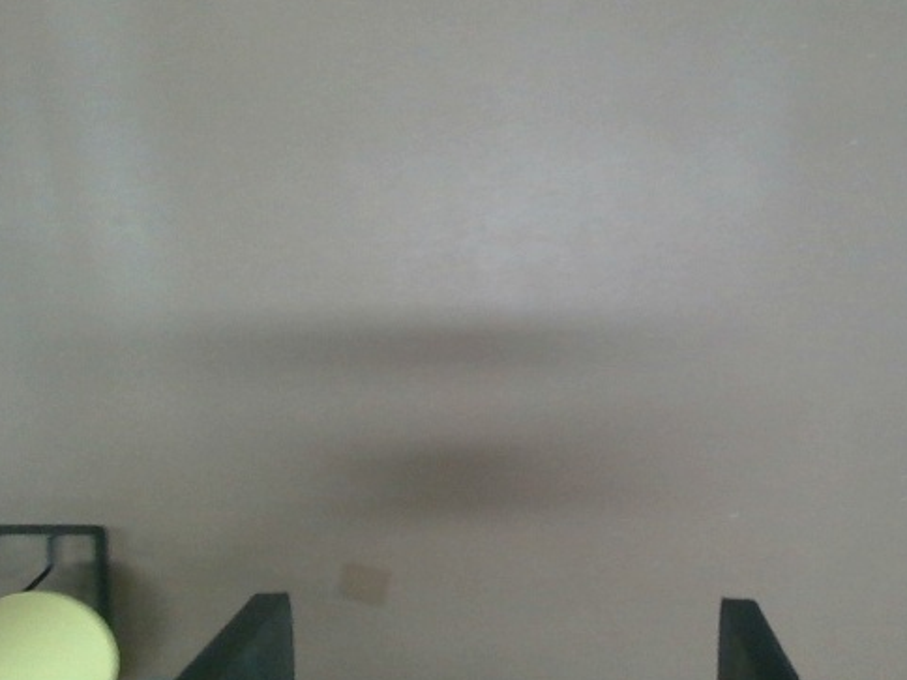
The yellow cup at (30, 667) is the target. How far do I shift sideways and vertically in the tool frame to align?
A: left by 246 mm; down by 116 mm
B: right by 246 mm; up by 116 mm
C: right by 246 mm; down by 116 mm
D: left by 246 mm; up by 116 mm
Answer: A
